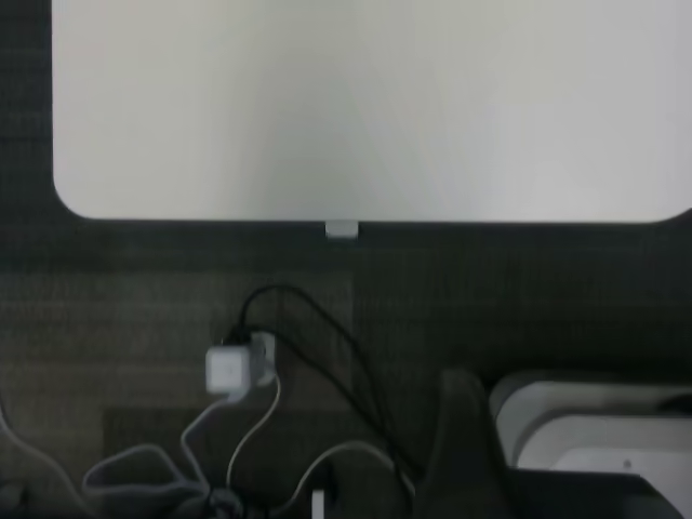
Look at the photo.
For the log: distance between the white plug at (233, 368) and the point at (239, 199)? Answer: about 60.6 centimeters
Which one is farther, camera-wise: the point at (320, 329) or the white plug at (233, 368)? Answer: the point at (320, 329)
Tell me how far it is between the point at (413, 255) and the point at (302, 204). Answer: about 72.5 centimeters
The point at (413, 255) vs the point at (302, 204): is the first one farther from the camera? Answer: yes
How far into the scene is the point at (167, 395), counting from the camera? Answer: about 119.8 centimeters
